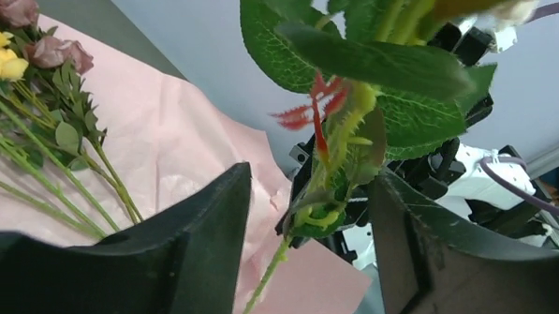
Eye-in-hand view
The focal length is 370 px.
(1) The gripper needs to line up with the thin green stem at (x=5, y=110); what side-to-side move does that take, in inches? Round it. Reply in plain English.
Solution: About 13in left, I think.
(2) For this image, determine the depth of the thin green stem at (x=5, y=110). Answer in inches. Round it. Reply in plain English.
Solution: The thin green stem at (x=5, y=110) sits about 16in away.
